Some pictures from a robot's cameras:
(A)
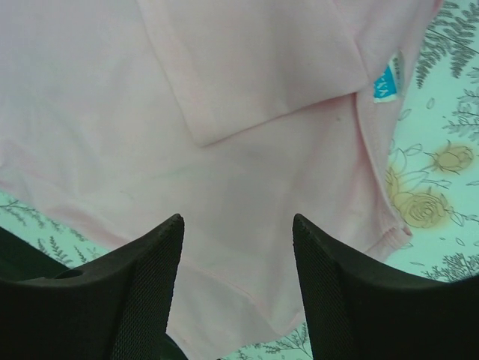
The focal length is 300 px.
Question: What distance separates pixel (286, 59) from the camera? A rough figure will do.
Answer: 19 cm

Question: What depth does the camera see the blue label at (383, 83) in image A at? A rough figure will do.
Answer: 18 cm

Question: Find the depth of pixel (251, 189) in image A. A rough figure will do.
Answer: 23 cm

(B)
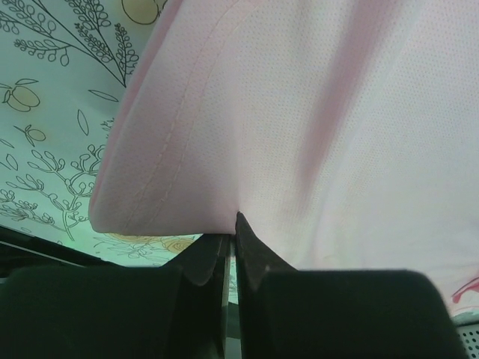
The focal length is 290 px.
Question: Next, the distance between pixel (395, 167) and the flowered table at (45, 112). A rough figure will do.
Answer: 17 cm

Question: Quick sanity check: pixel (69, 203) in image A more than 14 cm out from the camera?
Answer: yes

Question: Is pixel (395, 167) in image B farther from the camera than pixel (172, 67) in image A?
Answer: no

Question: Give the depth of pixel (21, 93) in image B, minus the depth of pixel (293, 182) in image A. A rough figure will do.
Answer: -11 cm

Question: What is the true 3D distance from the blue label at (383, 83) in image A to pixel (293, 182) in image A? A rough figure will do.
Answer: 9 cm

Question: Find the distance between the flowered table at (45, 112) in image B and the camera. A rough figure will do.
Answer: 12 cm

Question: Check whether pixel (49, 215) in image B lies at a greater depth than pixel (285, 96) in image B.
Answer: yes

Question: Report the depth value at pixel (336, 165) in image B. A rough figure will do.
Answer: 15 cm

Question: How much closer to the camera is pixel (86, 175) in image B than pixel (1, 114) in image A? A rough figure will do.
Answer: 11 cm

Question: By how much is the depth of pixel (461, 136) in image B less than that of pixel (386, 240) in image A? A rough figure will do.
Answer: 7 cm

